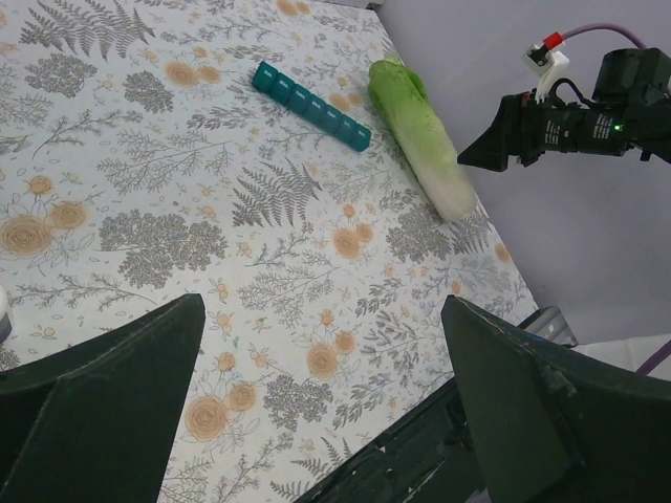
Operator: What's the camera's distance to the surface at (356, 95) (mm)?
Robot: 724mm
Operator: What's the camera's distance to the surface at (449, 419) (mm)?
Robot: 554mm
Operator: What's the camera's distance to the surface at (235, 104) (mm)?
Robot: 568mm
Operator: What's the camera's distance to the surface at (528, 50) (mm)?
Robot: 518mm
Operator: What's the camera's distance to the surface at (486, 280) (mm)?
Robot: 718mm
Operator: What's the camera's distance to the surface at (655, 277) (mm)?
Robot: 665mm
